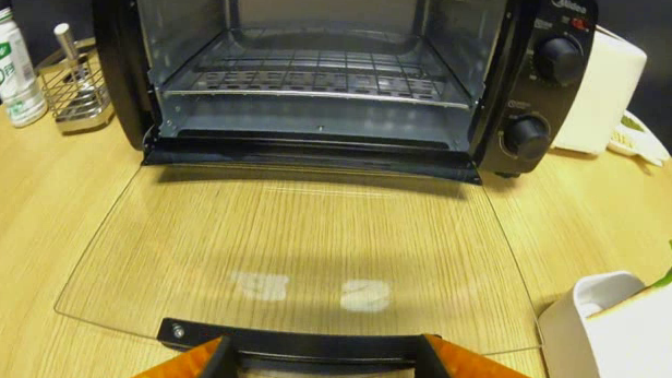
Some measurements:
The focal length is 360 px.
Operator: Seen from the camera, which is farther off, the white appliance seen at (x=607, y=94) or the white container seen at (x=574, y=318)?
Robot: The white appliance.
Operator: Report the depth value at the dark handle bar seen at (x=290, y=337). Use mm. A rough figure will do.
Robot: 158mm.
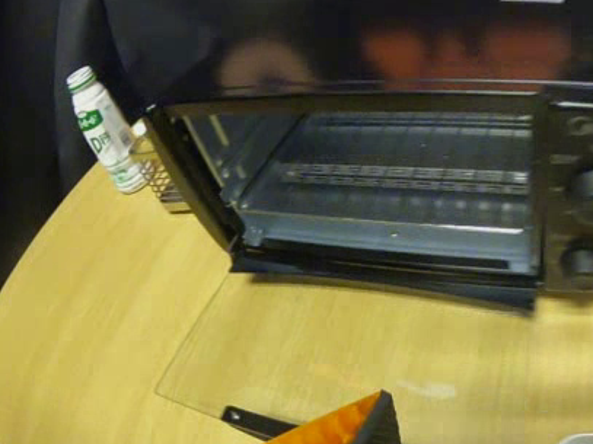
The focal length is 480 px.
Operator: Seen from the camera, which is farther off, the spot at pixel (x=474, y=297) or the spot at pixel (x=168, y=281)?
Robot: The spot at pixel (x=168, y=281).
Operator: Report the depth value at the spot at pixel (x=433, y=422). Use mm. A rough figure will do.
Robot: 285mm.
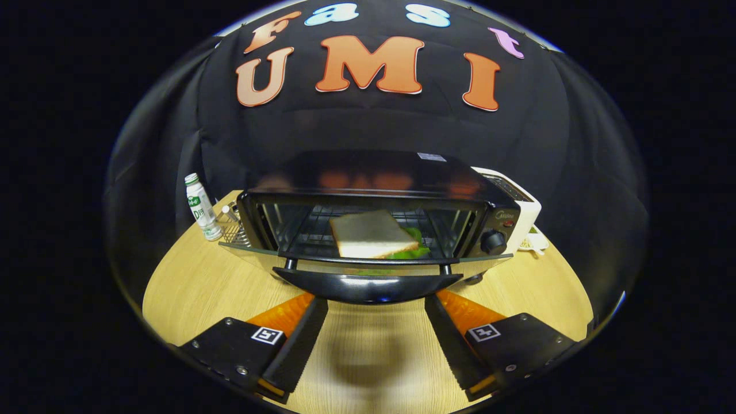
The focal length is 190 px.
Operator: Seen from the camera, which is farther off, the spot at pixel (x=491, y=295) or the toaster oven seen at (x=380, y=196)?
Robot: The spot at pixel (x=491, y=295).
Operator: Report the depth value at the white toaster seen at (x=528, y=216). Use mm. A rough figure will do.
Robot: 269mm.
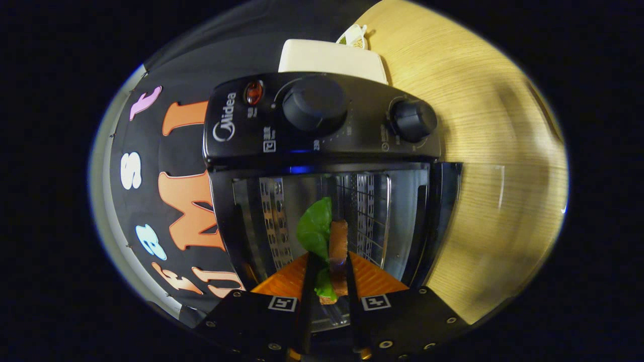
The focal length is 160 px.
Operator: Seen from the camera, which is farther off, the spot at pixel (x=210, y=232) or the spot at pixel (x=466, y=174)?
Robot: The spot at pixel (x=210, y=232).
Operator: Report the depth value at the food seen at (x=332, y=246). Use mm. A rough figure will do.
Robot: 128mm.
